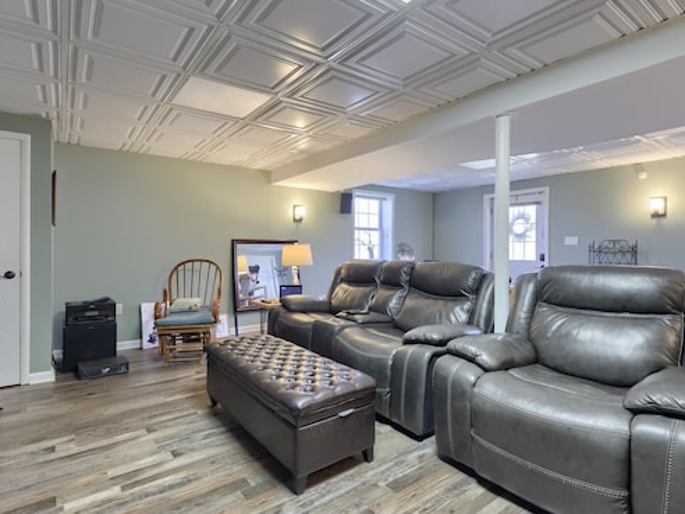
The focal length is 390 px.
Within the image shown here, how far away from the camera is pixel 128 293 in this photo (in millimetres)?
4622

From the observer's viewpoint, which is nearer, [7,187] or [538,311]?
[538,311]

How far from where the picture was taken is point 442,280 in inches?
128

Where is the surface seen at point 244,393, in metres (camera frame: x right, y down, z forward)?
(-0.59, 0.82, 2.35)

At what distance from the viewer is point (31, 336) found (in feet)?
11.2

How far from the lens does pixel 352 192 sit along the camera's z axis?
21.7ft

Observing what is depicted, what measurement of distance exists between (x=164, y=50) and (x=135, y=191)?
9.25 ft

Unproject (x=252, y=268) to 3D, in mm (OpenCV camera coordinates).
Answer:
(-1264, 152, 5475)

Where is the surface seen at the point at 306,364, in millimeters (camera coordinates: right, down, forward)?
(-224, 671, 2462)

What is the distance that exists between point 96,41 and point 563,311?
308cm

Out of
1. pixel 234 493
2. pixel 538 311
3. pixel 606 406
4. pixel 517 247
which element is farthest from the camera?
pixel 517 247

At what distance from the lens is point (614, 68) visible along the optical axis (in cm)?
220

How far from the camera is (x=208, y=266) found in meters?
5.15

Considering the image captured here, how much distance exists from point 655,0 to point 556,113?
0.97m

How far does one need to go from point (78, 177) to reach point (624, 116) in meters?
5.17

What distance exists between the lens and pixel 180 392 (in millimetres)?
3253

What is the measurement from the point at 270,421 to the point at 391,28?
2174 millimetres

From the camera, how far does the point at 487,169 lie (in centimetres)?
553

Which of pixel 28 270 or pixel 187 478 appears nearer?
pixel 187 478

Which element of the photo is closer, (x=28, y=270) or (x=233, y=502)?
(x=233, y=502)

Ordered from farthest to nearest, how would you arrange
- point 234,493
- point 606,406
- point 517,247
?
1. point 517,247
2. point 234,493
3. point 606,406

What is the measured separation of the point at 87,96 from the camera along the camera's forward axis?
2908 millimetres

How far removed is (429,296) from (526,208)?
4042 millimetres
